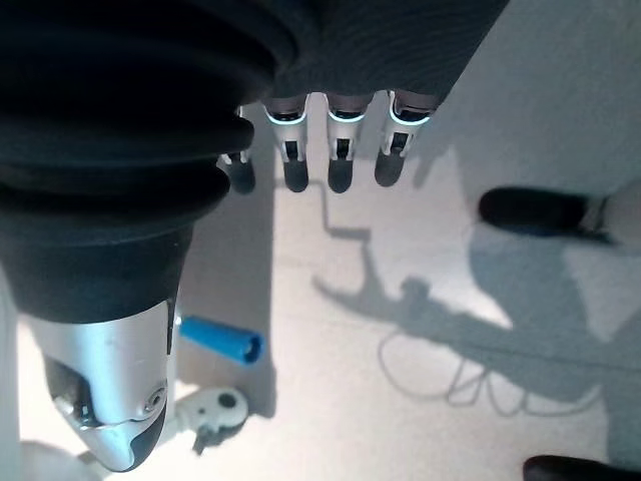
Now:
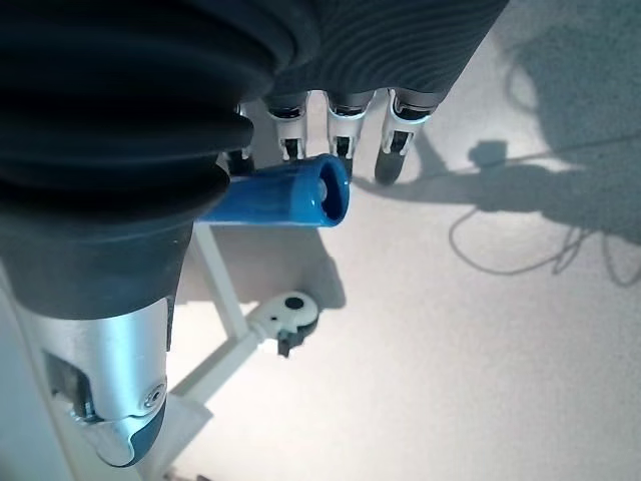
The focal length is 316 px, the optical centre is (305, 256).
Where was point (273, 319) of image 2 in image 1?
[201, 411]
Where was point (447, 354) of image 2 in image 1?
out of view
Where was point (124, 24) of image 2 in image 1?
on the gripper
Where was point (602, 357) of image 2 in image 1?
out of view
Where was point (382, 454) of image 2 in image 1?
out of view
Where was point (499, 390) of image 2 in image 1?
out of view
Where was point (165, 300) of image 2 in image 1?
on the gripper
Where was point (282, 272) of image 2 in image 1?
[229, 366]
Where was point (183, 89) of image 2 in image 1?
on the gripper
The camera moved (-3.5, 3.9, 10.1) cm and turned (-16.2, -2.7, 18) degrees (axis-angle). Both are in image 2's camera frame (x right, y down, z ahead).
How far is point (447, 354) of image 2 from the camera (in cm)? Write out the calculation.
In image 1: out of view, so can't triangulate
Depth ≈ 53.0 cm
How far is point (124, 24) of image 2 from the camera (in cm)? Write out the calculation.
In image 1: it moves with the camera, so can't triangulate
Depth ≈ 3.6 cm
